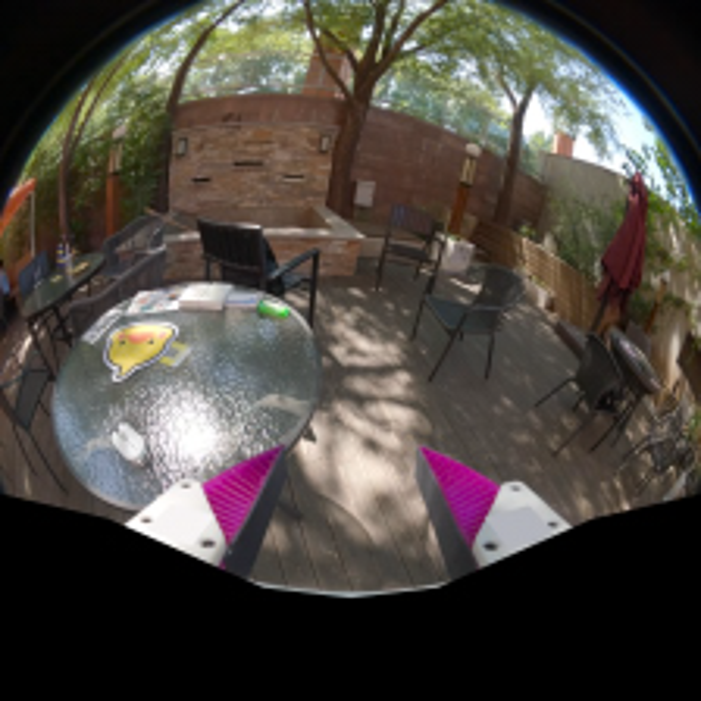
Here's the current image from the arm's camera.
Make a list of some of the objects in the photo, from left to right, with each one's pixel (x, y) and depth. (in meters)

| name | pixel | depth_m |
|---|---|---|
| yellow cartoon sticker | [133, 348] | 0.547 |
| magazine | [145, 301] | 0.717 |
| black patio chair | [242, 255] | 1.196 |
| green object | [270, 308] | 0.769 |
| black patio chair | [414, 220] | 2.708 |
| black patio chair | [502, 289] | 1.707 |

